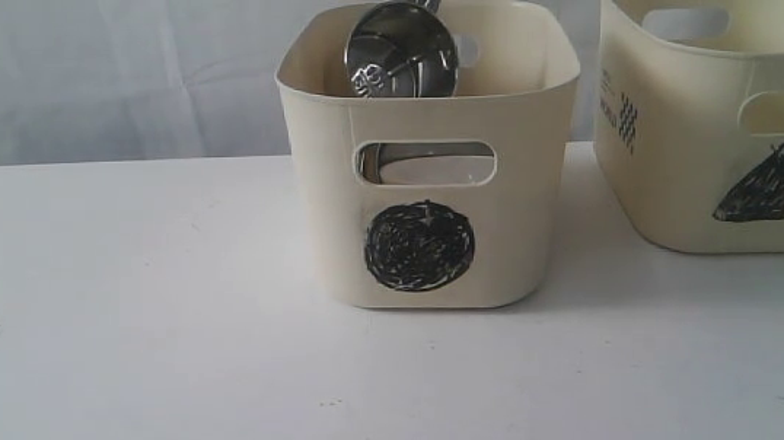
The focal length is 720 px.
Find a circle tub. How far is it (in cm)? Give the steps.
Location: (429, 190)
Edge pixels: (293, 154), (563, 154)
Apparent span = 563 - 293 = 270 px
Physical span: about 15.6 cm
Distance from the camera = focal length * physical span / apparent span = 720 * 15.6 / 270 = 41.6 cm
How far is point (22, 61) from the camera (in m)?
0.726
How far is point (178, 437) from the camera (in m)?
0.380
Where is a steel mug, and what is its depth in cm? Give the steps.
Location: (401, 53)
Edge pixels: (346, 48), (456, 48)
Apparent span = 456 - 346 = 110 px
Physical span: about 7.4 cm
Distance from the camera = focal length * physical span / apparent span = 720 * 7.4 / 110 = 48.4 cm
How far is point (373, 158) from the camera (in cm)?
40.9
